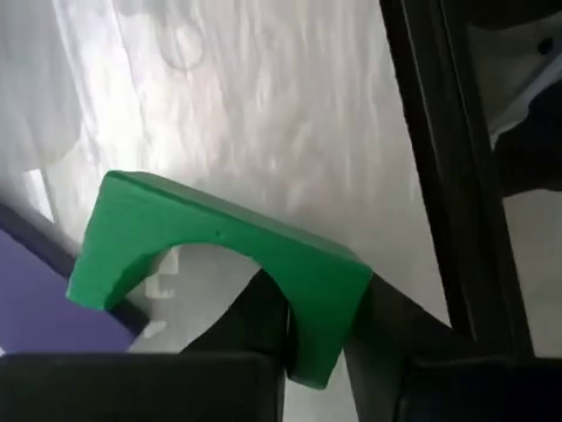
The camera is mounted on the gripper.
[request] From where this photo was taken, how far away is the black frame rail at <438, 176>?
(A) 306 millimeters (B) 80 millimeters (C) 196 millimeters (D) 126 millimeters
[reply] D
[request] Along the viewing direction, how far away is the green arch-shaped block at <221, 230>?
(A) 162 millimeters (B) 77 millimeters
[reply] B
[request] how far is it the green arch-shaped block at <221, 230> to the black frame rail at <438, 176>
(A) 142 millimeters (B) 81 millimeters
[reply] B
